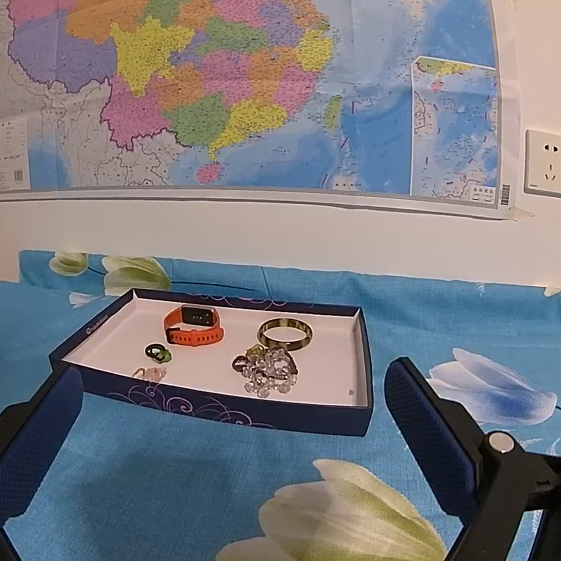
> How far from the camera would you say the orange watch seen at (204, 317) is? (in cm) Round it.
Looks like 44 centimeters.
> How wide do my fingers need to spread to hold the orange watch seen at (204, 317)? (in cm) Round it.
I'd say 7 centimeters.
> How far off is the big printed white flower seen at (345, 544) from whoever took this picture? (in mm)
Somewhere near 169 millimeters.
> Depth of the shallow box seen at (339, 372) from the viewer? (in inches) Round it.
Maybe 14 inches.
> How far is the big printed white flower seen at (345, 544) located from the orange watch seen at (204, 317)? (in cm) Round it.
About 31 centimeters apart.
